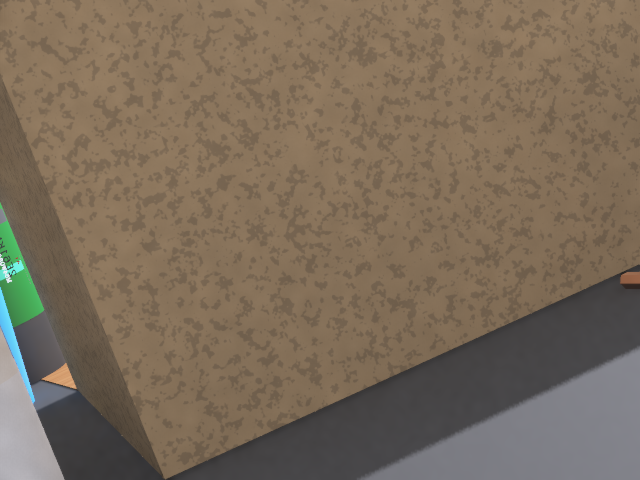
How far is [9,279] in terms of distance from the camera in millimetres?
989

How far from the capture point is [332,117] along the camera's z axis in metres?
0.633

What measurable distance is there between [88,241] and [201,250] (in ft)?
0.156

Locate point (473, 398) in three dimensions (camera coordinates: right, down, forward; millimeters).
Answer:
(59, 61, 567)

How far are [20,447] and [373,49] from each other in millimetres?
226

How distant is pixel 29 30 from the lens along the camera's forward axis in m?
0.595

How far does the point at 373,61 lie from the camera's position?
63.7cm

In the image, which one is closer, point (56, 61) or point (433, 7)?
point (56, 61)

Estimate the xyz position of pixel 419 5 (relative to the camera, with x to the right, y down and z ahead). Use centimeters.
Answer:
(4.4, -10.3, 64.3)

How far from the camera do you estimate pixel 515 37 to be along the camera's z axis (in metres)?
0.656

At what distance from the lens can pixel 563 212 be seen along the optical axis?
665 millimetres

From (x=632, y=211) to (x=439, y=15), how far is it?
129mm

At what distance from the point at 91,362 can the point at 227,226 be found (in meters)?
0.147

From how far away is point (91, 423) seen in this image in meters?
0.792

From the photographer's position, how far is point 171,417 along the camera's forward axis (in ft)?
2.023

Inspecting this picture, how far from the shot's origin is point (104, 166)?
1.987 ft

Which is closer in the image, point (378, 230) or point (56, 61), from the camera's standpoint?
point (56, 61)

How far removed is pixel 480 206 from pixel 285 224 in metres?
0.090

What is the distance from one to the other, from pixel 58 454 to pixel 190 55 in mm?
242

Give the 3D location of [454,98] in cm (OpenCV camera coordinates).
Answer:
(6.0, -6.3, 64.9)
